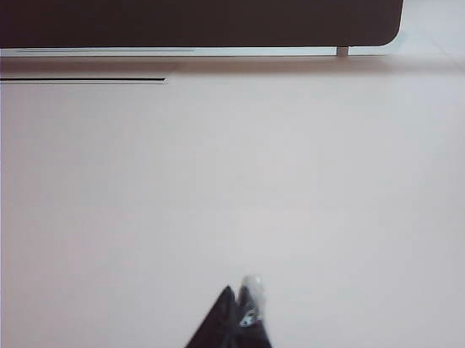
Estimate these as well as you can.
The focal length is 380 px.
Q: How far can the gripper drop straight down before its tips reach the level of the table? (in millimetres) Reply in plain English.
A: The fingertips are 154 mm off the table.
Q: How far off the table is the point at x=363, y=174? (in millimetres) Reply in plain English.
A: The point at x=363, y=174 is 0 mm above the table.
